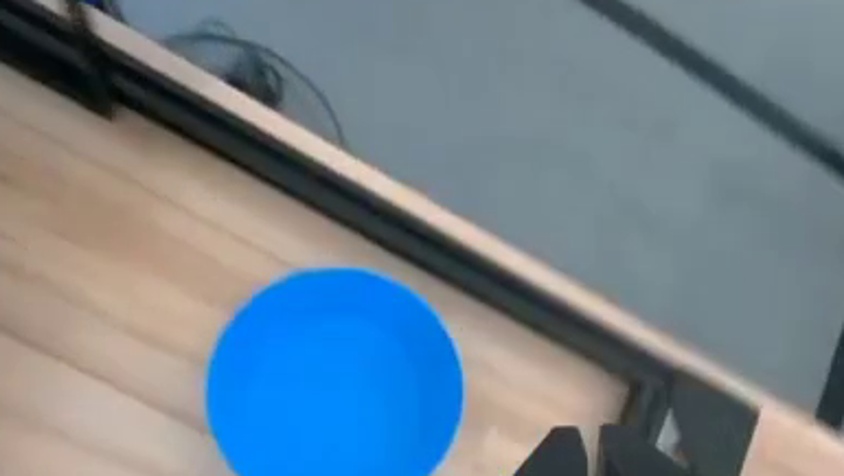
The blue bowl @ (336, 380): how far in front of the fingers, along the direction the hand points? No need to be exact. 24 cm more.
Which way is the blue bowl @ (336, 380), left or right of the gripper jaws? Should be left.
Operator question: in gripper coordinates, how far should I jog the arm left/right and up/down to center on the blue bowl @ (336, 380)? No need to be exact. The gripper should go 11 cm to the left and 10 cm down.
